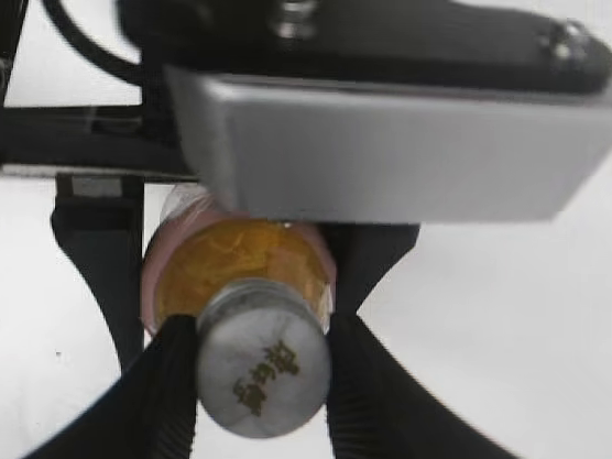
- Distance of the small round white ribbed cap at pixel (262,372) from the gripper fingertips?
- 0.011 m
